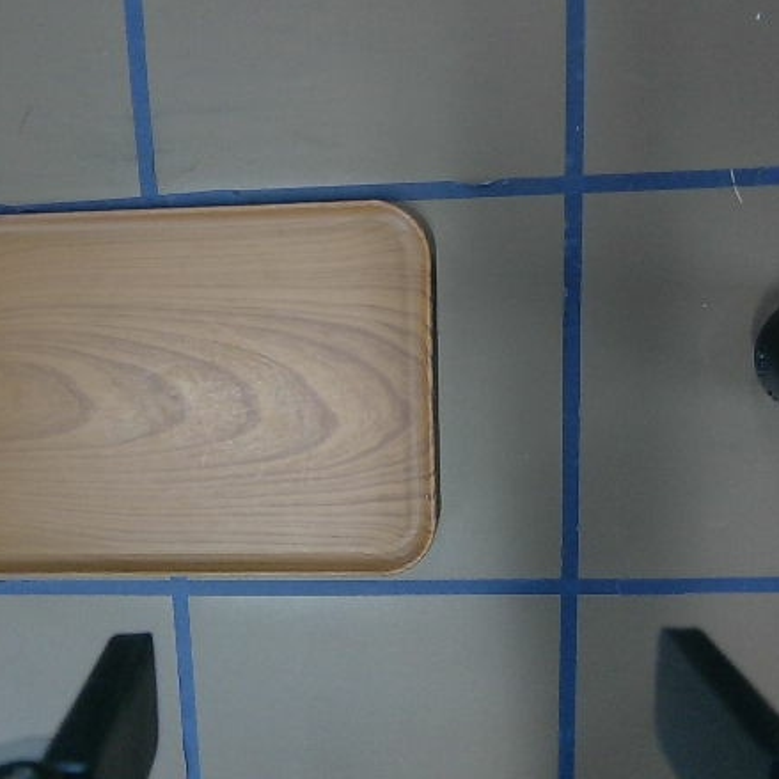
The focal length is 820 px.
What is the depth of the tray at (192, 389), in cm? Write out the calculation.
Real size ≈ 22.3 cm
Opposite edges: (170, 211), (177, 572)
Apparent size = √((177 - 170)² + (572 - 211)²) = 361 px
Distance from the camera = focal length · real size / apparent size = 820 · 22.3 / 361 = 50.7 cm
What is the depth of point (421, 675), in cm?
51.6
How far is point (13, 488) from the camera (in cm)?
51.3
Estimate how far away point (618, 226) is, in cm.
46.0
